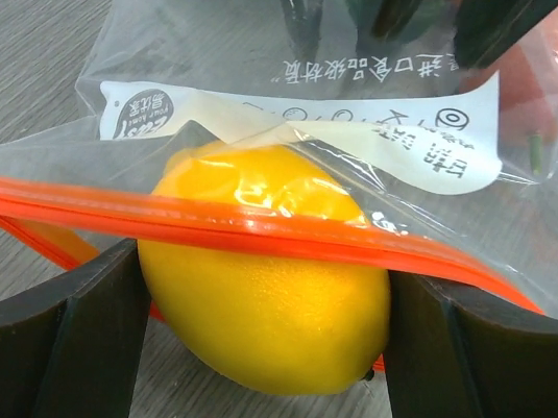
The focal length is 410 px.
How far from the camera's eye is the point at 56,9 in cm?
20.2

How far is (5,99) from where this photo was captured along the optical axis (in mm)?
182

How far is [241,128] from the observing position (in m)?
0.120

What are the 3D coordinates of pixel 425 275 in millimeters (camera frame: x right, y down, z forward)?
(36, 16, 102)

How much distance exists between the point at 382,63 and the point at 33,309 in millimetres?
126

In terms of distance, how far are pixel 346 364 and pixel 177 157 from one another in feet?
0.235

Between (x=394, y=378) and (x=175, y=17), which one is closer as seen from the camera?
(x=394, y=378)

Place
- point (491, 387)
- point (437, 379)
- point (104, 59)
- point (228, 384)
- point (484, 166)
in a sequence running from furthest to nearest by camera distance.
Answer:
point (104, 59), point (228, 384), point (484, 166), point (437, 379), point (491, 387)

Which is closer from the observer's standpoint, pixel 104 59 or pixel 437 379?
pixel 437 379

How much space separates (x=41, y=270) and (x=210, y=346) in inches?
3.70

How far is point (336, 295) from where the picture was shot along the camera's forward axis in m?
0.100

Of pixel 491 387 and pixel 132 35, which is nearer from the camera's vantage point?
pixel 491 387

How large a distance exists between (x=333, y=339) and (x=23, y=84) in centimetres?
18.2

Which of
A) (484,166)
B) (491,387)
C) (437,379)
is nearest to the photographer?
(491,387)

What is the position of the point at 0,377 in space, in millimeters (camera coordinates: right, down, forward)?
(-42, 26, 61)

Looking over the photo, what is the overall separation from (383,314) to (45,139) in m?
0.157

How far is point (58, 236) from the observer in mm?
129

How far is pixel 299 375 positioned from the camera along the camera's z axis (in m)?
0.103

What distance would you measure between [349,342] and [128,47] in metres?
0.176

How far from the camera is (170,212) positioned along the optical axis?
96 mm

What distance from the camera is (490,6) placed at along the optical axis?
0.091m

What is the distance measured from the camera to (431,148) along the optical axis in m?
0.114

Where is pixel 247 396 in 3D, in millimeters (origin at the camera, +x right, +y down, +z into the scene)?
(-12, 69, 152)
